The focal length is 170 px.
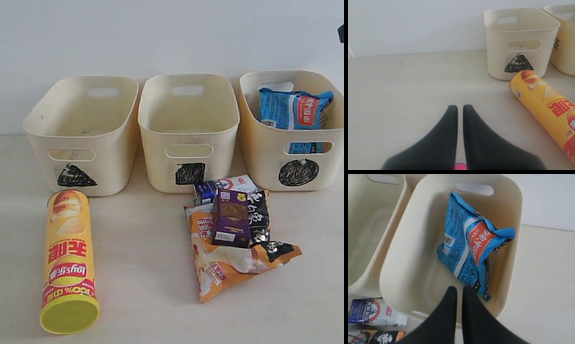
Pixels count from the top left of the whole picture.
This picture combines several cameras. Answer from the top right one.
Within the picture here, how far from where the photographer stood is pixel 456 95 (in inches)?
17.72

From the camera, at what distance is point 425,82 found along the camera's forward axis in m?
0.51

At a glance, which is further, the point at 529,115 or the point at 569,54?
the point at 569,54

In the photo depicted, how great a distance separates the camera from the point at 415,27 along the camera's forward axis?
63.8 centimetres

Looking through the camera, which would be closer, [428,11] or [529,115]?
[529,115]

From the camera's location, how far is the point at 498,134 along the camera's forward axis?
33.5 cm

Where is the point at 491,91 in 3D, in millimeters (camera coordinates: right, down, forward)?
(81, 37, 456)

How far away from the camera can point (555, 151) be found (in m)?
0.30

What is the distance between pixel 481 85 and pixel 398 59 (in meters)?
0.35

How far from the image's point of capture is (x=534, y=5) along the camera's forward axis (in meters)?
0.59

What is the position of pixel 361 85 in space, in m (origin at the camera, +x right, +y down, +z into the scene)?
(-0.296, 0.026, 0.525)

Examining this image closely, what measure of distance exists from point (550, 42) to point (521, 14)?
0.22m

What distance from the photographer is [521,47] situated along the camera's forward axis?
22.10 inches

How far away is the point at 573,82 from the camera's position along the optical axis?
0.46 metres

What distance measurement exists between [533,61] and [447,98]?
237mm

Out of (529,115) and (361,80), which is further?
(361,80)

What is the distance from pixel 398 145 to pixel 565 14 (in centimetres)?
64.0
